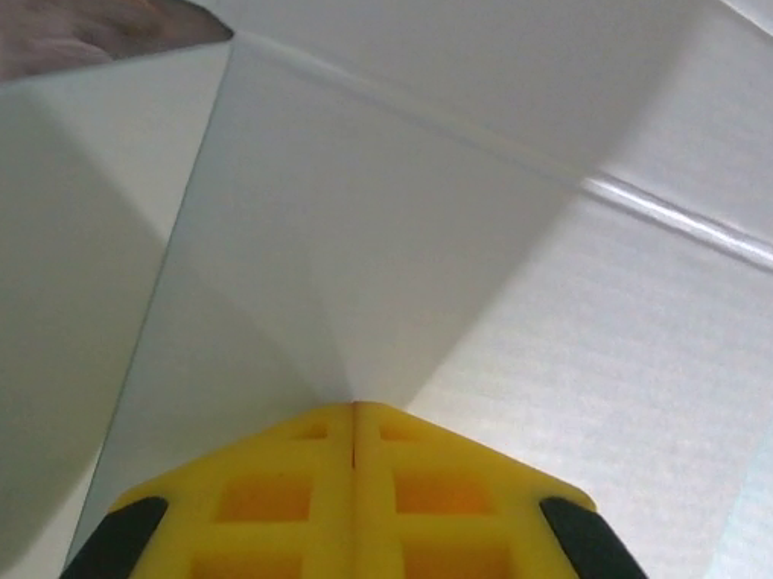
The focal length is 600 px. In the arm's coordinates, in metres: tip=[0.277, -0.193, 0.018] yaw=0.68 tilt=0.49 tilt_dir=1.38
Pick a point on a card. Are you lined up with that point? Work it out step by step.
Card: at (457, 78)
Where the gripper would land: (340, 426)
Offset right in the image ≈ 0.018 m
Offset up in the image ≈ 0.056 m
Image right, in the arm's axes = (cos(yaw), sin(yaw)) = (cos(0.68), sin(0.68)) = (0.778, 0.629)
Image up, in the arm's axes = (-sin(yaw), cos(yaw)) = (-0.629, 0.778)
Move = offset right × image right + offset up × image up = 0.018 × (0.778, 0.629) + 0.056 × (-0.629, 0.778) = (-0.021, 0.055) m
Target = tip + move = (0.277, -0.193) + (-0.021, 0.055) = (0.256, -0.138) m
Length of the move = √((-0.021)² + 0.055²) = 0.059 m
Lined up (within 0.02 m)? 0.059 ≥ 0.02, so no
